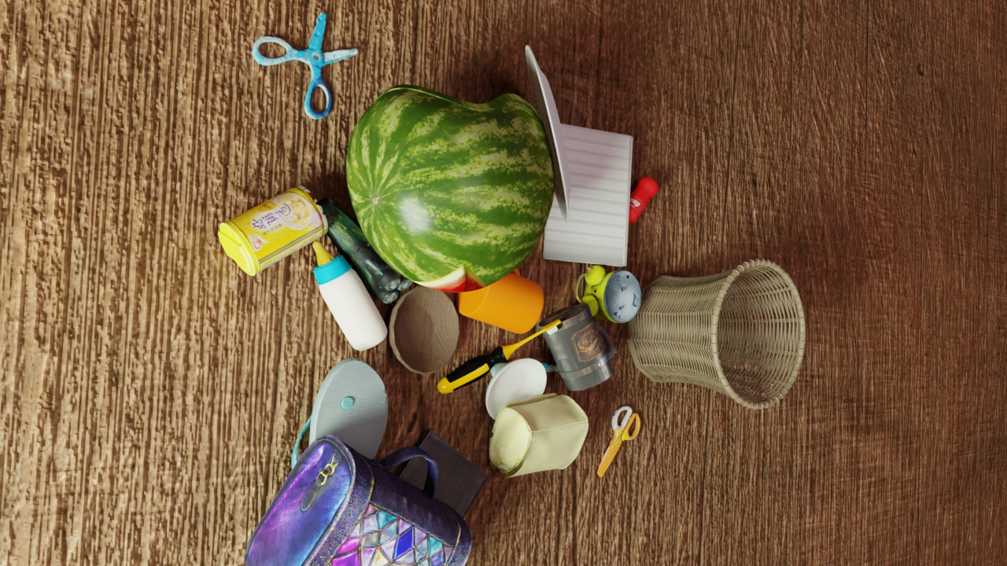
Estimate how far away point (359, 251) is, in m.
0.86
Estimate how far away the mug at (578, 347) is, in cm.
108.4
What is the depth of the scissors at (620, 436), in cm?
117.0
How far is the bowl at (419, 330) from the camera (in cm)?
95.0
